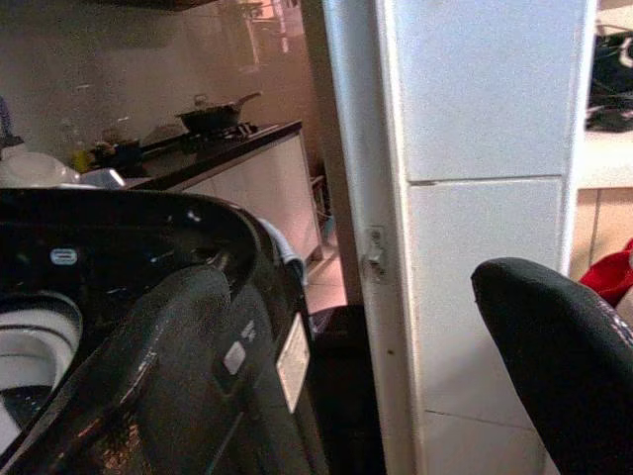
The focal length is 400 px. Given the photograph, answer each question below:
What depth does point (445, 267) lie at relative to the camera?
14.90 inches

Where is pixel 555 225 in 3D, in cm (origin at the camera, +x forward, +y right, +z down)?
(32.9, 19.4, -1.3)

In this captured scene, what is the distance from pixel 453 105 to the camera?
1.030 feet

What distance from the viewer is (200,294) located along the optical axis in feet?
0.285

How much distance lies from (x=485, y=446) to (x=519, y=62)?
40.7 cm

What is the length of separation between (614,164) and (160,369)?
0.606 m

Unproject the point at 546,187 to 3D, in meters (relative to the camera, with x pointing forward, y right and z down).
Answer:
(0.318, 0.181, -0.043)

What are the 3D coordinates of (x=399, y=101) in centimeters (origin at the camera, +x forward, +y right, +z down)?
(32.3, 6.4, -11.3)

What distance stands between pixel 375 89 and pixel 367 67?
0.058 feet

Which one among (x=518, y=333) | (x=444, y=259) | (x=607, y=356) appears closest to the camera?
(x=607, y=356)

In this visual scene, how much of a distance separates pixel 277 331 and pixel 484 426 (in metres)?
0.302

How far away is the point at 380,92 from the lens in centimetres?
31.9

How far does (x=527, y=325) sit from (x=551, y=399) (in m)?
0.014

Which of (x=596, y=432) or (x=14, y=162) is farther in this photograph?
(x=14, y=162)

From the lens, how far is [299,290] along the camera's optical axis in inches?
13.39

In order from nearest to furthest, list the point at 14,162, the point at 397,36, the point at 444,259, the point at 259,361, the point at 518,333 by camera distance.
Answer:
the point at 518,333, the point at 259,361, the point at 397,36, the point at 444,259, the point at 14,162

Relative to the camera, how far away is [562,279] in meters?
0.078

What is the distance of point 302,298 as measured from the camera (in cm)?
34.6

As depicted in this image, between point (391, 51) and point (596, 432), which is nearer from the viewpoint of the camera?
point (596, 432)

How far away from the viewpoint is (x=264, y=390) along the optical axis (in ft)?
0.858

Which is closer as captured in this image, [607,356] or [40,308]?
[607,356]

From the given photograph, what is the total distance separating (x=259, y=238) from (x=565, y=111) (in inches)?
9.65

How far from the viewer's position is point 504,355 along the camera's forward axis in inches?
3.55
